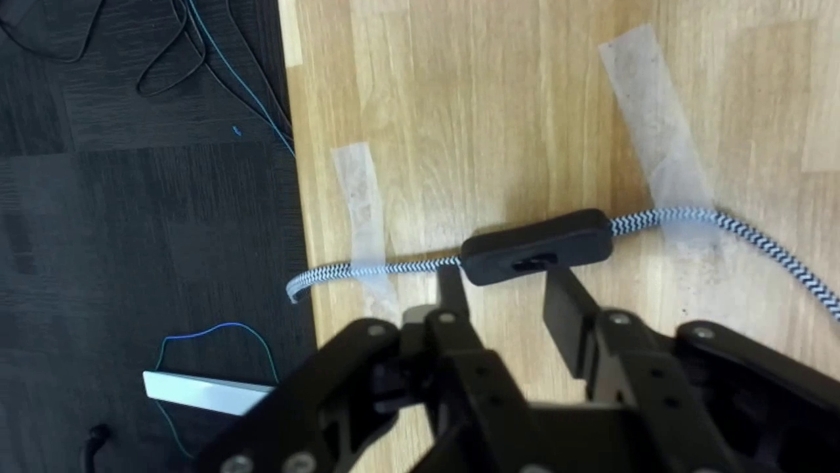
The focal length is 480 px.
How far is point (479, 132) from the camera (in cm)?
19.8
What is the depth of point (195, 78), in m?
1.058
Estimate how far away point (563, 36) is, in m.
0.180
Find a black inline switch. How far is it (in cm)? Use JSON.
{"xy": [567, 242], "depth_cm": 17.6}
